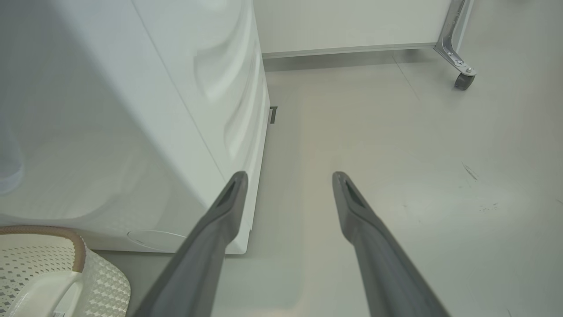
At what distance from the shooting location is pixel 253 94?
44.7 cm

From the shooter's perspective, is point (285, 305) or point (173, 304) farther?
point (285, 305)

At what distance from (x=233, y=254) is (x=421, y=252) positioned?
12.33 inches

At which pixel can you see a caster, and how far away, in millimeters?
(462, 82), 609 millimeters

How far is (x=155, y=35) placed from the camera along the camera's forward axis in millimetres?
151

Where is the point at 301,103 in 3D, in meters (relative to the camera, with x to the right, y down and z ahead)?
(0.080, -0.228, 0.682)

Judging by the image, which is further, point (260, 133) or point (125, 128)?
point (260, 133)

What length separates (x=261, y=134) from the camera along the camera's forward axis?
1.736ft

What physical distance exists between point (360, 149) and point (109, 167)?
479mm

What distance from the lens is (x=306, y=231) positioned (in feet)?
1.30

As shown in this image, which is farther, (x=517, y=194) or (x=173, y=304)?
(x=517, y=194)

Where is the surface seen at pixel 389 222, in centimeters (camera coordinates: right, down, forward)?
(20.1, 8.1, 38.6)

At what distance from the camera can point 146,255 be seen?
39.6cm

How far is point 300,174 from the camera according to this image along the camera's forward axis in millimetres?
490

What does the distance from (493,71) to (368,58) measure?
1.328 ft

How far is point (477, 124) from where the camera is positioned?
20.46 inches

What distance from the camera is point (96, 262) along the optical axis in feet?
0.97

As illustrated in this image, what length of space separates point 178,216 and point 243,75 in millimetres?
256
